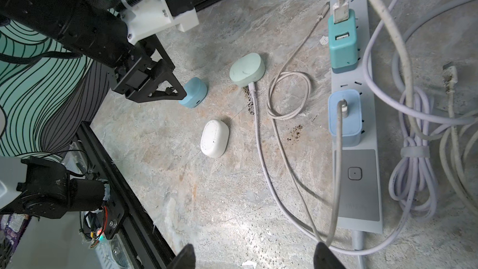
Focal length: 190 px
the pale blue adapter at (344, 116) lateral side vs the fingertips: Right
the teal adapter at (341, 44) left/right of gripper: Right
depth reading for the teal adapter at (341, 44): 7 inches
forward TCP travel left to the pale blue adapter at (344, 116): 4 inches
